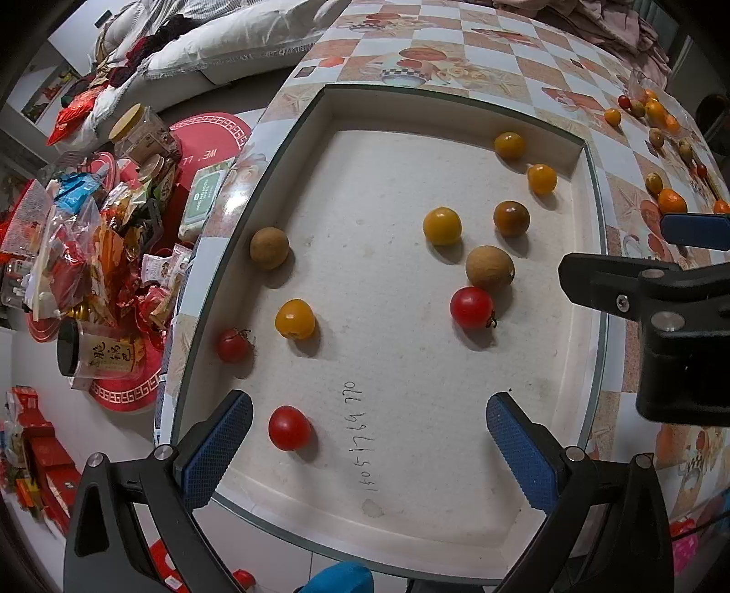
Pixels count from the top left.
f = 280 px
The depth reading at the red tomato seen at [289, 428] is 0.127 m.
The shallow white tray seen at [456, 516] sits 0.124 m from the camera.
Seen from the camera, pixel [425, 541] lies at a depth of 0.121 m.
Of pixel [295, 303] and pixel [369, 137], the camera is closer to pixel [295, 303].
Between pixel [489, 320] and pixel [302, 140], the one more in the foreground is pixel [489, 320].
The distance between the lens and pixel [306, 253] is 0.169 m.
